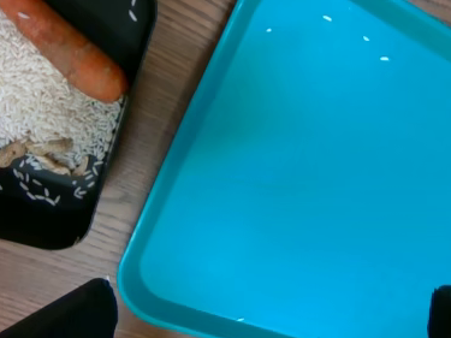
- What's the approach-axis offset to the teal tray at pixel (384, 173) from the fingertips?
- Approx. 210 millimetres.
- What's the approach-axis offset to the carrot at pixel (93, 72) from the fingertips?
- Approx. 158 millimetres.
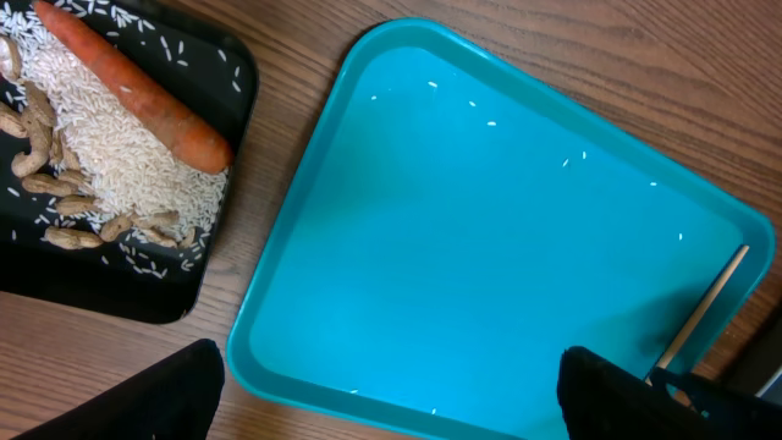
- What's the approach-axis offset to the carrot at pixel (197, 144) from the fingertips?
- Approx. 157 millimetres.
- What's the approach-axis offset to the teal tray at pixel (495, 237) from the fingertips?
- Approx. 209 millimetres.
